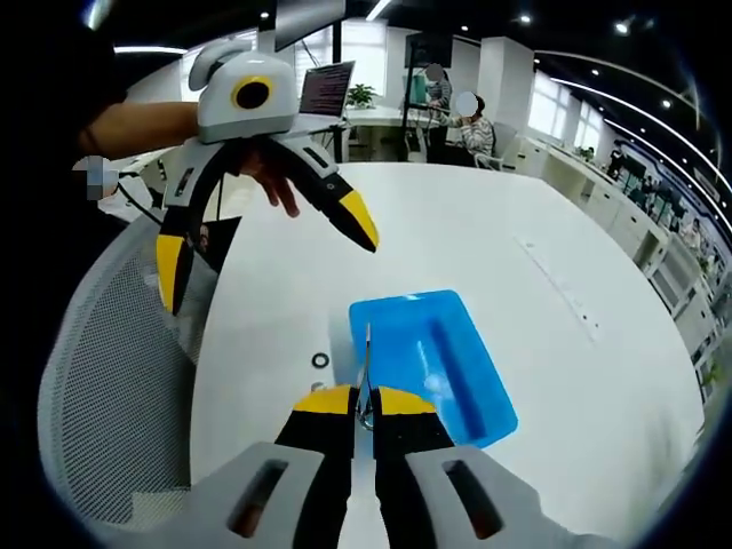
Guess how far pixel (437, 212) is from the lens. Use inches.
19.7 in
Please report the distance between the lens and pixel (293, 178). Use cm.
18.5 cm
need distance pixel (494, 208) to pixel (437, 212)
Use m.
0.181 m
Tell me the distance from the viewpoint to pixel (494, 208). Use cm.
54.2 cm
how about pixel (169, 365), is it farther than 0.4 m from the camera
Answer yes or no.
no
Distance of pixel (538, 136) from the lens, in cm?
326.8 cm
